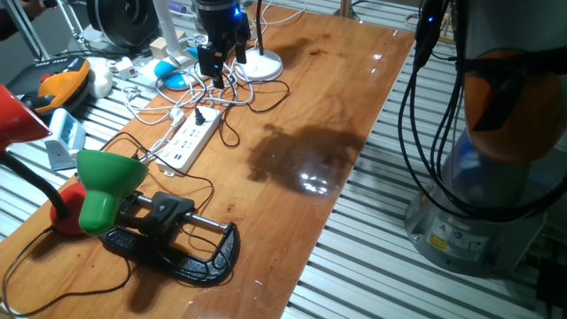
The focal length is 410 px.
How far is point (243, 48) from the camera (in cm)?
84.2
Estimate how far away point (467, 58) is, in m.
0.50
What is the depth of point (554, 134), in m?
0.49
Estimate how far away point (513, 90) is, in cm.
47.5
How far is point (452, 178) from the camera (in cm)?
68.2
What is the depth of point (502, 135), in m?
0.50
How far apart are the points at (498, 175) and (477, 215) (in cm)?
14.5
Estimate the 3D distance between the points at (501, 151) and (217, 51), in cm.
51.7
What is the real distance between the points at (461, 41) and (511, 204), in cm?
29.9
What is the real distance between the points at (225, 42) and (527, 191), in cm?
58.0
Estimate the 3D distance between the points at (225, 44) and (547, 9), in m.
0.51
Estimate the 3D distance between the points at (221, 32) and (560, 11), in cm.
50.8
